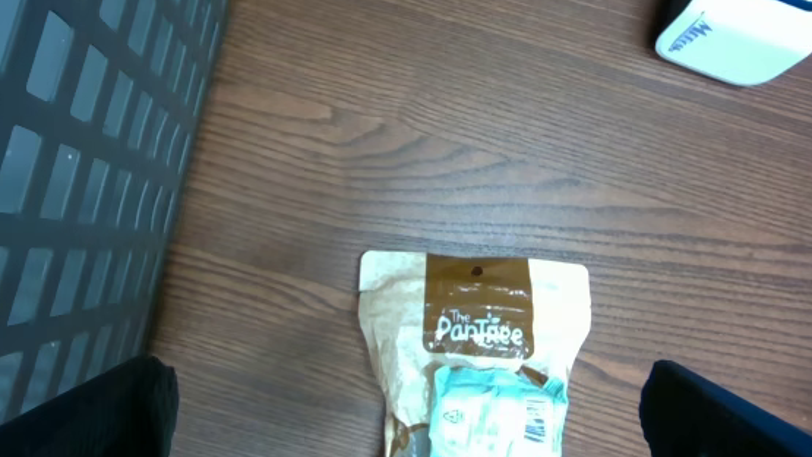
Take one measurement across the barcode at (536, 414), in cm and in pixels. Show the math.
Actual span ≈ 2.3 cm
Endpoints: (535, 441), (537, 399)
Span in the image = √((537 − 535)² + (441 − 399)²) = 42 px
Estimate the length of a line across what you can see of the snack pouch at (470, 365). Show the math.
Actual span ≈ 12.7 cm
Endpoints: (373, 365), (571, 365)
Span in the image = 571 − 373 = 198 px
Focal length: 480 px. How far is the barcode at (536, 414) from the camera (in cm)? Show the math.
Depth = focal length × actual span / span in the image = 480 × 2.3 / 42 = 26.3 cm
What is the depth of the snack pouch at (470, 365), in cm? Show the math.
Depth = focal length × actual span / span in the image = 480 × 12.7 / 198 = 30.8 cm
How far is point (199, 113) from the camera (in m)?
0.296
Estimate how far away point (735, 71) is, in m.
0.342
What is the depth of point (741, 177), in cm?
35.5
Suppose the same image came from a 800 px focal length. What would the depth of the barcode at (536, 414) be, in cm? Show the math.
Depth = focal length × actual span / span in the image = 800 × 2.3 / 42 = 43.8 cm
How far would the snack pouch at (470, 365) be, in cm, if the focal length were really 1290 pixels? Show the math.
Depth = focal length × actual span / span in the image = 1290 × 12.7 / 198 = 82.7 cm
